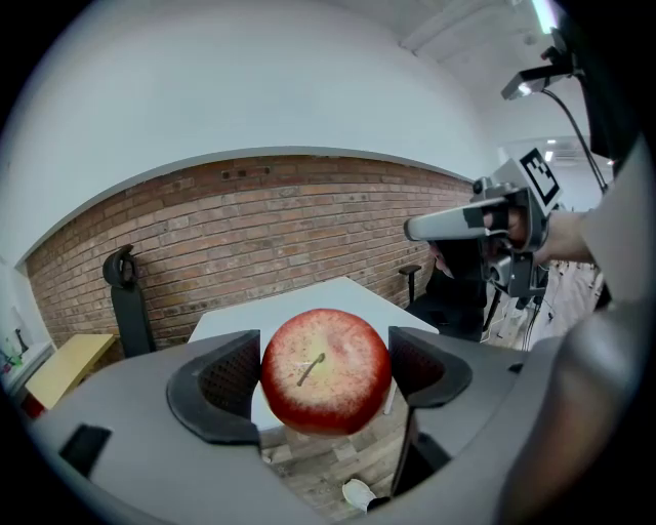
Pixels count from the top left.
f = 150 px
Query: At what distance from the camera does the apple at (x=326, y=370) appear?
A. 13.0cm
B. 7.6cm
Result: B. 7.6cm
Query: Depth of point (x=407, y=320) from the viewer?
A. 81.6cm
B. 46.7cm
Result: B. 46.7cm
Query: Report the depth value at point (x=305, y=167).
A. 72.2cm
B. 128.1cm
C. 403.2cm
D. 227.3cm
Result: A. 72.2cm
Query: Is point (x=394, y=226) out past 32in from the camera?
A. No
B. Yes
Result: B. Yes
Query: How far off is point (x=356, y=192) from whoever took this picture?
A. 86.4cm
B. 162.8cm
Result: A. 86.4cm
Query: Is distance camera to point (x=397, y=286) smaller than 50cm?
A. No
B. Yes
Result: A. No
